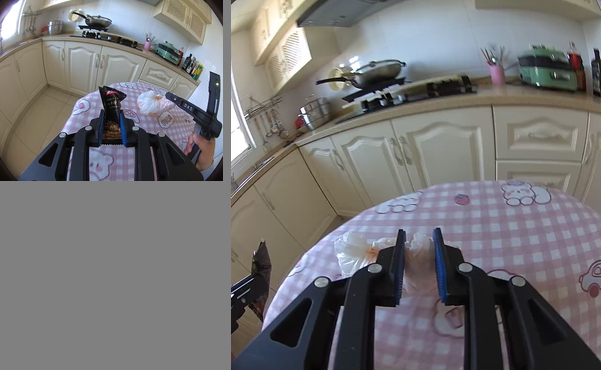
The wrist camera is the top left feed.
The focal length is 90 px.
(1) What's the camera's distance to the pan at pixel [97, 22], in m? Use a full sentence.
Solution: From where the picture was taken, the pan at pixel [97, 22] is about 0.711m away.
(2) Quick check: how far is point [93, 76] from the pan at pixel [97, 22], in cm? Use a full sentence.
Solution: The actual distance between point [93, 76] and the pan at pixel [97, 22] is close to 62.0cm.
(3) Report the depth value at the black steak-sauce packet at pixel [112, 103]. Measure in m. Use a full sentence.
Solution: Seen from the camera, the black steak-sauce packet at pixel [112, 103] lies at a depth of 0.122m.
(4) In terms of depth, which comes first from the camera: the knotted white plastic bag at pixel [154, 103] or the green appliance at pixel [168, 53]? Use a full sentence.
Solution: Of the knotted white plastic bag at pixel [154, 103] and the green appliance at pixel [168, 53], the lower depth value goes to the knotted white plastic bag.
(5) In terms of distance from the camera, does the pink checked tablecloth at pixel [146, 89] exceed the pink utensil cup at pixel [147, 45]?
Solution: No.
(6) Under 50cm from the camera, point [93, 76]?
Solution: No.
